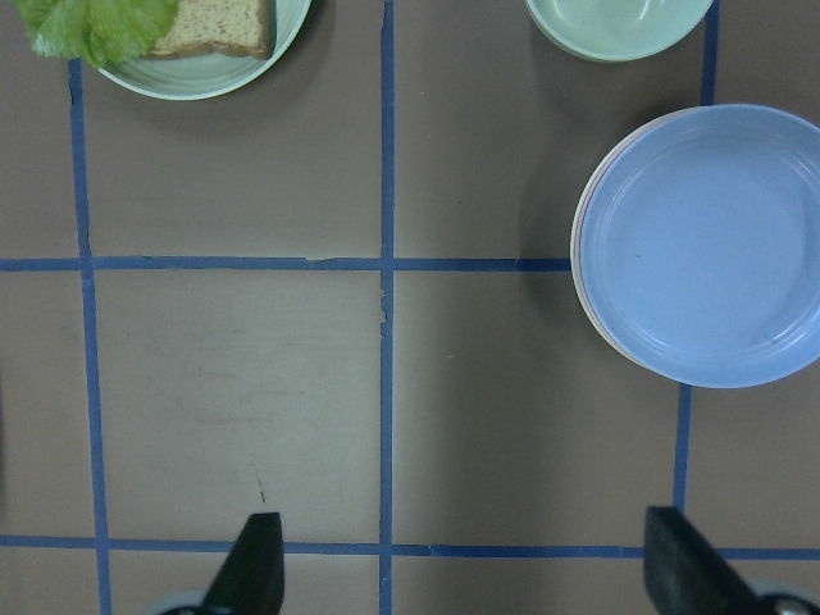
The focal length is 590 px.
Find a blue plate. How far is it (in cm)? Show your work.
Location: (698, 253)
Opposite edges: (698, 108), (698, 385)
Size in the image = 385 - 108 = 277 px
True size ≈ 20.1 cm
Depth = focal length · true size / size in the image = 590 · 20.1 / 277 = 42.8 cm
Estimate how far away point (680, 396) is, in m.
0.481
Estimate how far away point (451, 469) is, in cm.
49.2
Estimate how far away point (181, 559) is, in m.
0.508
